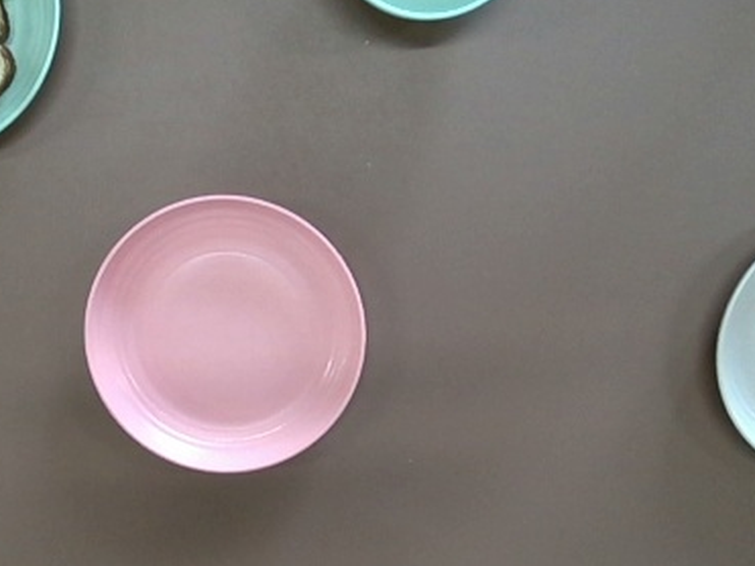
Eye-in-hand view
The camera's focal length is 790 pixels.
> Which way does the pink plate at (222, 334) need to move, left or right, to be horizontally centred in the photo?
right
> Does the pink plate at (222, 334) measure over 36 cm across? (yes/no)
no
